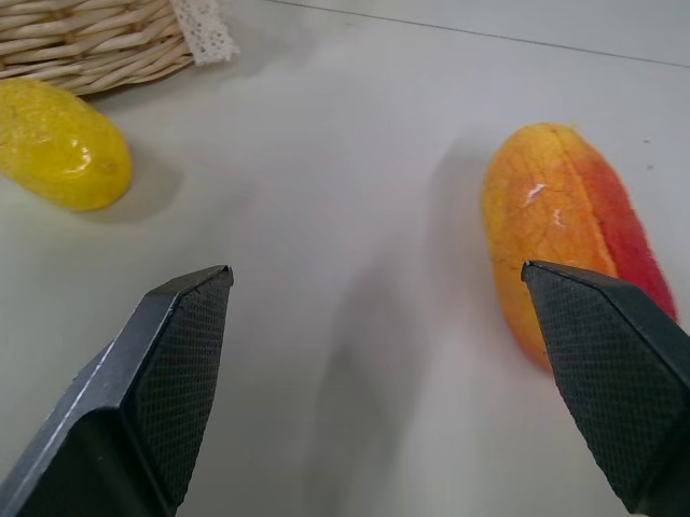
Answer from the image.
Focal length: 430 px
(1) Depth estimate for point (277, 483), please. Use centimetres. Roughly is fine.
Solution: 12 centimetres
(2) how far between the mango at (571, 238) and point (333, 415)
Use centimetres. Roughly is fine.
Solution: 9 centimetres
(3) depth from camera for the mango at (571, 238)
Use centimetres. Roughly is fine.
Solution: 13 centimetres
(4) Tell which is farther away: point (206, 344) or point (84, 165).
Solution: point (84, 165)
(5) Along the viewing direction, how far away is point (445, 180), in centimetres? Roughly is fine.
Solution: 20 centimetres
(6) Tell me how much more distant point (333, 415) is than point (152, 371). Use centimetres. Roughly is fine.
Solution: 7 centimetres
